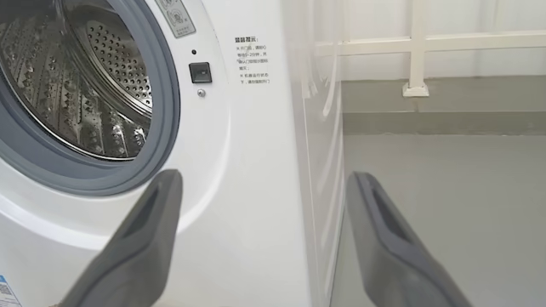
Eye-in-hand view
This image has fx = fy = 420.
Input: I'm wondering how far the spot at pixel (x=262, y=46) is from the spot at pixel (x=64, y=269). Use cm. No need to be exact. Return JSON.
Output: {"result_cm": 48}
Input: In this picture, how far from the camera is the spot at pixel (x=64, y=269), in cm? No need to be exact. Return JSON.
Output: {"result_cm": 63}
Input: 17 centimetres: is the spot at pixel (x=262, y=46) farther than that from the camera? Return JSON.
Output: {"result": true}
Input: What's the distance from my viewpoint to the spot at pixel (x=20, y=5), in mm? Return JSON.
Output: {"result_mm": 593}
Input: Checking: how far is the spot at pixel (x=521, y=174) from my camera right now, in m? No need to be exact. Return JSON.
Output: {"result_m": 1.02}
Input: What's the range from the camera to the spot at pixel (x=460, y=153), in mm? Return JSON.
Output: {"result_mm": 1139}
